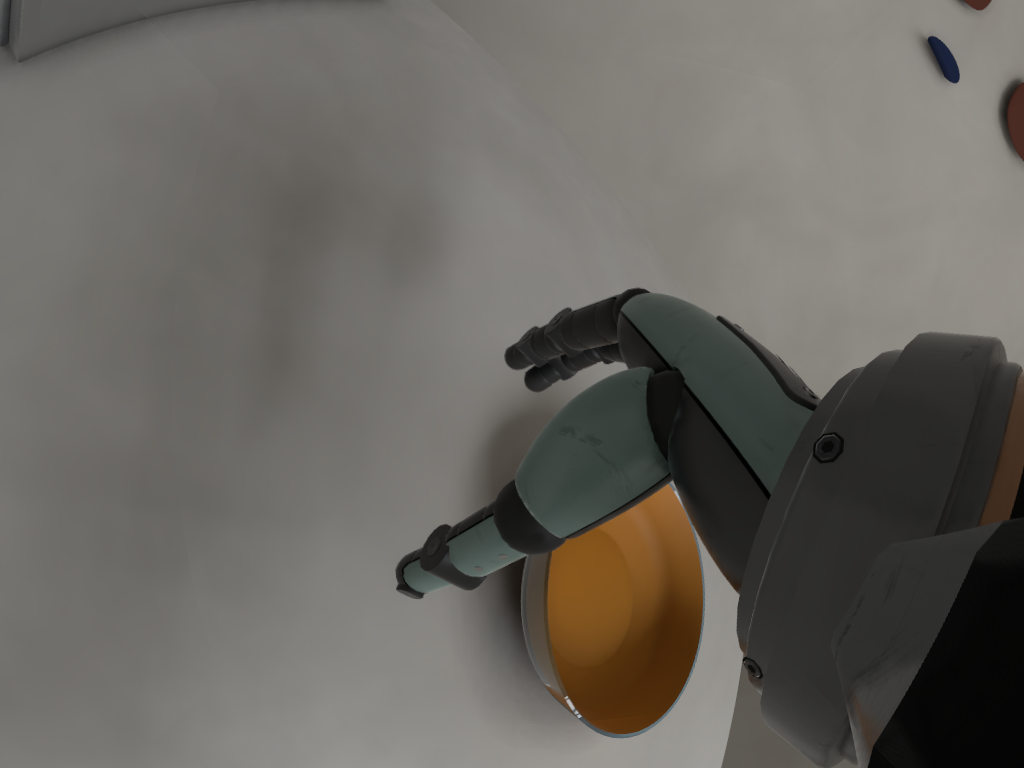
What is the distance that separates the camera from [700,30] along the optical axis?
0.611 m

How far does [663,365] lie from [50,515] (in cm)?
21.8

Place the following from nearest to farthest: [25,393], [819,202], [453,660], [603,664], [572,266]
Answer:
[25,393] → [453,660] → [603,664] → [572,266] → [819,202]

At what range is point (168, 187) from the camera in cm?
16.6

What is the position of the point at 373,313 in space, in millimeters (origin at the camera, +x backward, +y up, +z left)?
(-241, 41, 81)

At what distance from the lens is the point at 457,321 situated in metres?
0.286

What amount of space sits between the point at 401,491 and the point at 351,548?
1.64 inches

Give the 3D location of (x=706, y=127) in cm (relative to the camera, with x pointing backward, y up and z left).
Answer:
(-75.1, 55.0, -41.7)

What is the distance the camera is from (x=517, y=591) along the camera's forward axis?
0.242m

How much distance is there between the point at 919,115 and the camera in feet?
1.630

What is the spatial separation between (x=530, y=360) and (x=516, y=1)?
969mm

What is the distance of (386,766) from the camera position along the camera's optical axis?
14.6 cm

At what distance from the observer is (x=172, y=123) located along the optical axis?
0.172 m

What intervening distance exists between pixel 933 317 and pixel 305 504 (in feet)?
4.474

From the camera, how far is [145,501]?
5.00 inches

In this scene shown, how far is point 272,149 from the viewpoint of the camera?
0.727 feet

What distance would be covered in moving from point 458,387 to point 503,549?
0.589 feet

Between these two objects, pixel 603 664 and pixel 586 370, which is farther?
pixel 586 370

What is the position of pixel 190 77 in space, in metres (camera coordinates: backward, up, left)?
(-0.185, 0.210, 0.220)

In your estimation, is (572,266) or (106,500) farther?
(572,266)

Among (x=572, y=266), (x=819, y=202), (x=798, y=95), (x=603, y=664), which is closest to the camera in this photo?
(x=603, y=664)

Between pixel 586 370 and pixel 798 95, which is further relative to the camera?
pixel 798 95

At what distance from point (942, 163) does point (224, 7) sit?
4.146ft
